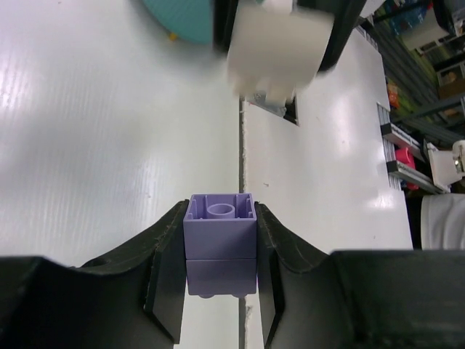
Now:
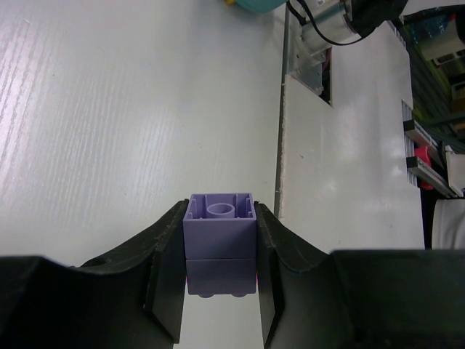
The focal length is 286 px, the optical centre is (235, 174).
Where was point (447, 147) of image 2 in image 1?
[429, 144]
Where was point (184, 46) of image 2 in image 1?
[123, 93]
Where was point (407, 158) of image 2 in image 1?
[388, 163]
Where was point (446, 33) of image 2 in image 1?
[425, 22]
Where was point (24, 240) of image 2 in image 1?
out of view
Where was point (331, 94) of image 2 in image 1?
[297, 112]
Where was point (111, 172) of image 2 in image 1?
[45, 242]
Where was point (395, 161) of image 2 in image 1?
[374, 167]
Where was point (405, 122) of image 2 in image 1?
[382, 126]
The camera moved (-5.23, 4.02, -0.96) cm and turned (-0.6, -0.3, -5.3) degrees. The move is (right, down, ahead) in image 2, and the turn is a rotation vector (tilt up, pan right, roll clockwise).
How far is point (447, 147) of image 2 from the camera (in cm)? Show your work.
Same point in image 1: (429, 144)
Lens distortion: small
Without the rotation = (429, 144) rotated by (0.6, 0.3, 5.3) degrees = (433, 159)
Disparity in x = 433 − 447 = -14 px
Pixels from centre = 433 − 235 = 198 px
Depth = (focal length × move right − pixels from centre × move ahead) / disparity = (286 × (-5.23) − 198 × (-0.96)) / (-14) = (-1495.78 − (-190.08)) / (-14) = -1305.7 / (-14) = 93.3 cm
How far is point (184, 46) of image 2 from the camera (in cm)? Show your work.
Same point in image 1: (123, 93)
Lens distortion: small
Without the rotation = (123, 93) rotated by (0.6, 0.3, 5.3) degrees = (132, 80)
Disparity in x = 132 − 184 = -52 px
Pixels from centre = 132 − 235 = -103 px
Depth = (focal length × move right − pixels from centre × move ahead) / disparity = (286 × (-5.23) − (-103) × (-0.96)) / (-52) = (-1495.78 − 98.88) / (-52) = -1594.66 / (-52) = 30.7 cm
